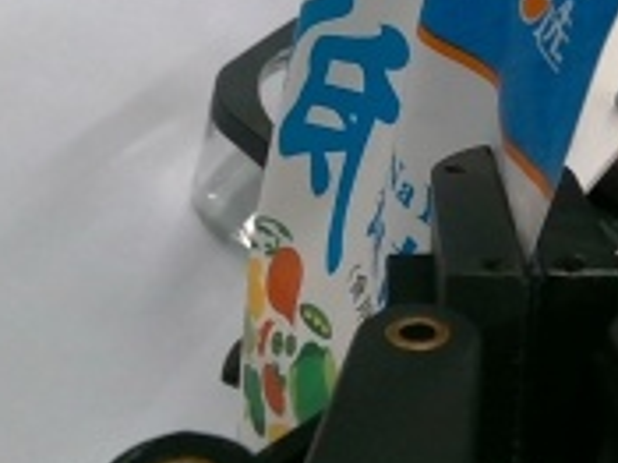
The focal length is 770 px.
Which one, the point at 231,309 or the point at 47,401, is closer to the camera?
the point at 47,401

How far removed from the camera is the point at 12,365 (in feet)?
0.992

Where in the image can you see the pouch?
[379,132]

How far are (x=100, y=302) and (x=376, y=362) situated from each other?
26.6 cm

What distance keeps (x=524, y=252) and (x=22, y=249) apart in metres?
0.276

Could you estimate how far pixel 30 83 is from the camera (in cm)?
36.9

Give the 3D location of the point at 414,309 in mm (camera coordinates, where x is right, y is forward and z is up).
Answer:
(11, 79, -8)

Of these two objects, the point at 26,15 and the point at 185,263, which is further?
the point at 26,15

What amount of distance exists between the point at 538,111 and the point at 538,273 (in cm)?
2.1

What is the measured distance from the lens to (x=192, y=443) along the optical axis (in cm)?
6.6

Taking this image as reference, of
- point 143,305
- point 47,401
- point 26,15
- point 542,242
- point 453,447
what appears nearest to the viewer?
point 453,447

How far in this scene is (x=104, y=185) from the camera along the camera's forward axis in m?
0.351

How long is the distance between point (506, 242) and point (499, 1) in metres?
0.039

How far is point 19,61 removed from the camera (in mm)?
373

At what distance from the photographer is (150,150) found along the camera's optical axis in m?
0.365

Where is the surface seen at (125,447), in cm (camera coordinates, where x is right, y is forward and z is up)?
(-6.5, 29.6, -7.9)

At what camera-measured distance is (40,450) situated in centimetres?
28.9

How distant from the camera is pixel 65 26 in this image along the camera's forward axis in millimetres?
390
